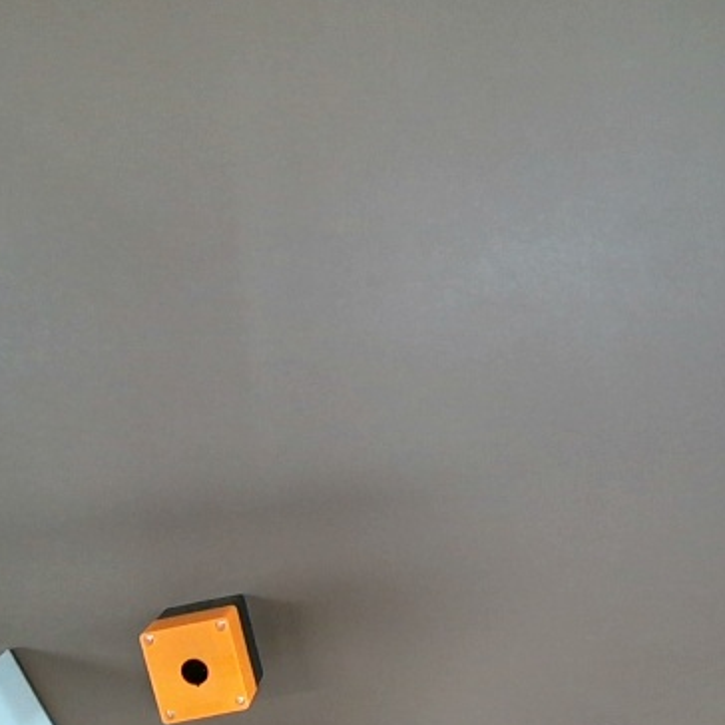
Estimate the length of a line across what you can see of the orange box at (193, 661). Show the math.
Physical size ≈ 8.5 cm
Opposite edges: (147, 671), (255, 649)
Size in pixels = √((255 - 147)² + (671 - 649)²) = 110 px
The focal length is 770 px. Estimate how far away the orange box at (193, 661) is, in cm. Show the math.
Depth = focal length × physical size / size in pixels = 770 × 8.5 / 110 = 59.5 cm
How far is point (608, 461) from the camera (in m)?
0.649
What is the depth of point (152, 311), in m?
0.629
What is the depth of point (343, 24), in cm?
59.6
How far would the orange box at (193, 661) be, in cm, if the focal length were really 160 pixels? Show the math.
Depth = focal length × physical size / size in pixels = 160 × 8.5 / 110 = 12.4 cm
